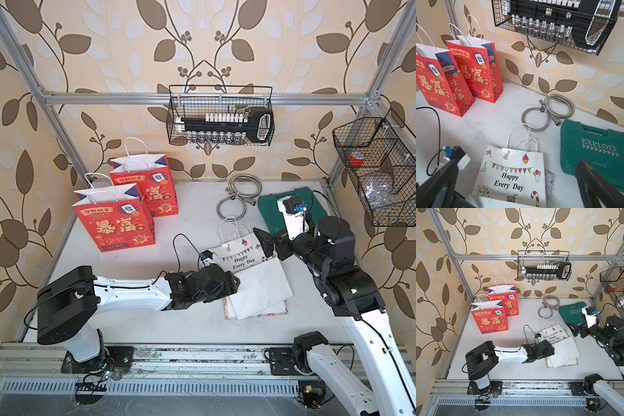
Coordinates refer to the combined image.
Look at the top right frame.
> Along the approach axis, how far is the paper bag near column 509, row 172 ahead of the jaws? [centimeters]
18.1cm
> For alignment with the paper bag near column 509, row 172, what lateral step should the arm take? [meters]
0.025m left
